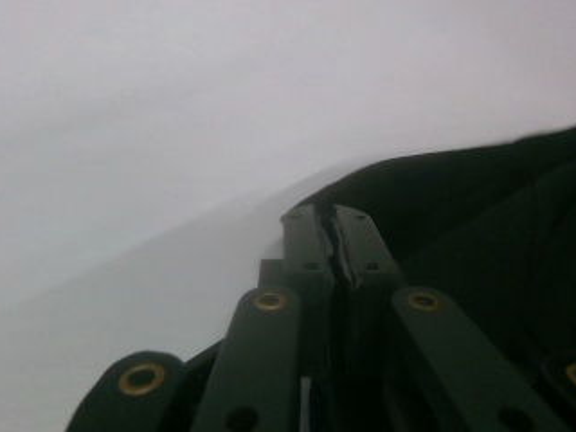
Camera-to-cloth at x=535, y=234 range? I need it in centimeters.
18.1 cm.

As seen in the photo, which lies farther from the camera: the surface at x=371, y=288 or the surface at x=206, y=263?
The surface at x=206, y=263.

Does the surface at x=143, y=87 lie beyond 7 cm of the camera?
Yes.

